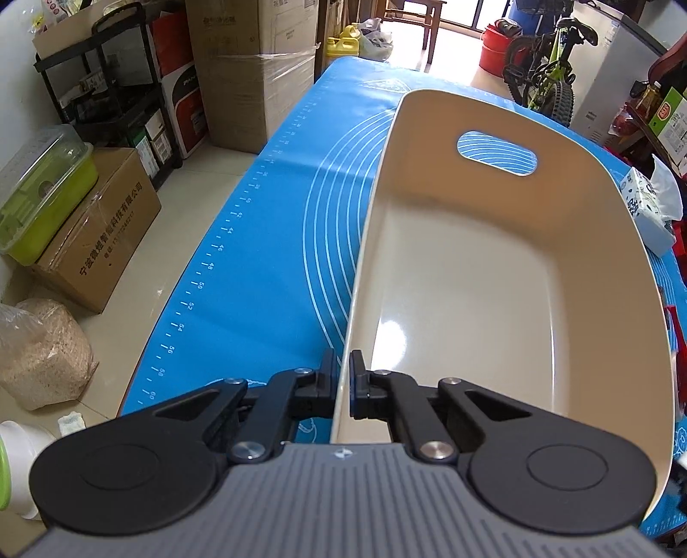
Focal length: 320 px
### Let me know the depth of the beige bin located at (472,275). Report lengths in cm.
Close to 27.0 cm.

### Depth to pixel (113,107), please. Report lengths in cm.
Roughly 60.3 cm.

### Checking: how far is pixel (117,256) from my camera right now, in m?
0.691 m, roughly.

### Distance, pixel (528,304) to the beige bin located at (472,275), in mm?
I'd say 62 mm.

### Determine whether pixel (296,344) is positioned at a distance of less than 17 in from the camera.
yes

